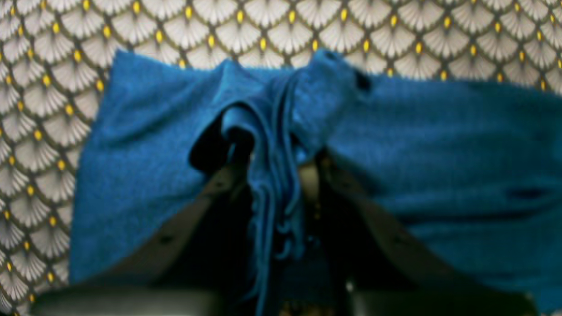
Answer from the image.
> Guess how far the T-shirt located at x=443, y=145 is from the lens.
roughly 14.8 centimetres
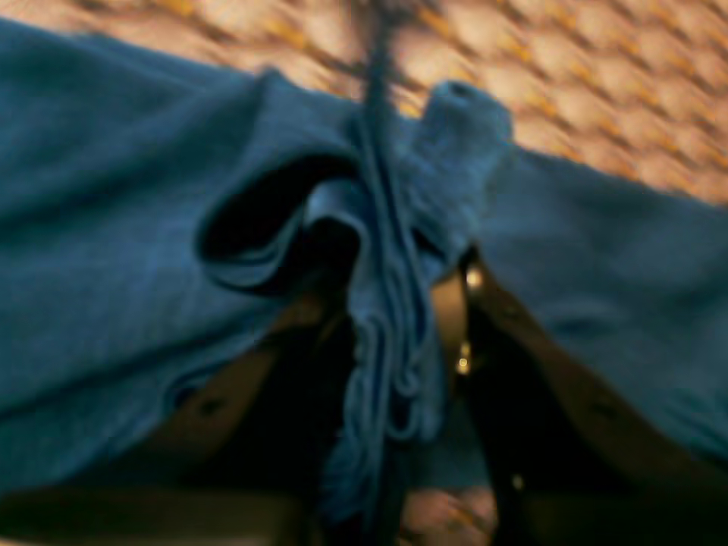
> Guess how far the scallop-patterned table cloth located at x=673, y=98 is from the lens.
roughly 19.4 centimetres
